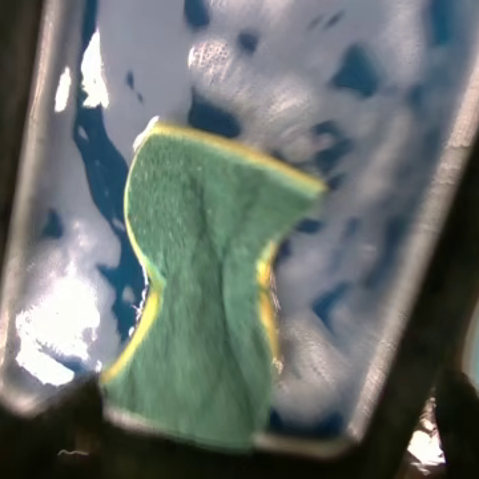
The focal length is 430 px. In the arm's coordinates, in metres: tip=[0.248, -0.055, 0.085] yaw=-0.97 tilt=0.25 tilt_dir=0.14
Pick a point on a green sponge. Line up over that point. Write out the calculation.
Green sponge: pixel (204, 293)
Where the gripper would land: (247, 287)
Gap right in the image ~ -0.016 m
Gap up in the image ~ -0.001 m
Image right, in the arm's axes = (cos(yaw), sin(yaw)) = (cos(-0.97), sin(-0.97)) = (0.565, -0.825)
Image up, in the arm's axes = (-sin(yaw), cos(yaw)) = (0.825, 0.565)
Move = gap right * image right + gap up * image up = -0.016 * (0.565, -0.825) + (-0.001) * (0.825, 0.565) = (-0.010, 0.013) m
Target = tip + move = (0.248, -0.055) + (-0.010, 0.013) = (0.238, -0.042) m
Distance to move = sqrt((-0.010)**2 + 0.013**2) = 0.016 m
Lined up before moving (within 0.02 m)? 0.016 < 0.02, so yes
